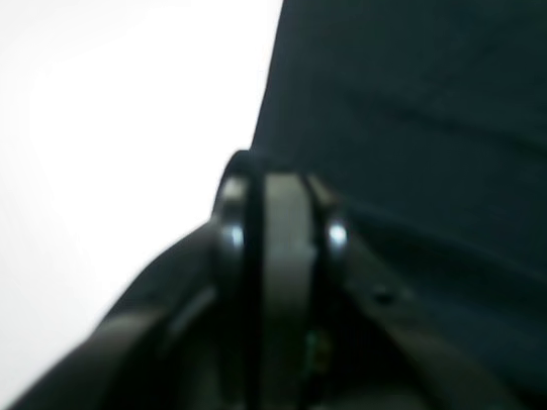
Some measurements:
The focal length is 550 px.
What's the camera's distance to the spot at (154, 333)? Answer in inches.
3.0 inches
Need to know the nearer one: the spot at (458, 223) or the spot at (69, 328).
the spot at (69, 328)
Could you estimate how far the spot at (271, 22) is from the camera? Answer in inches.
11.0 inches
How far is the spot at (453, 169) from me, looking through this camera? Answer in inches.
9.9 inches
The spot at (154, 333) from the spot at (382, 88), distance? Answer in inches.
8.4 inches
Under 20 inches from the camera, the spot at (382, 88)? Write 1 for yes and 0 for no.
1
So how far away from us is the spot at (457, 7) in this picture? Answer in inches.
11.5 inches
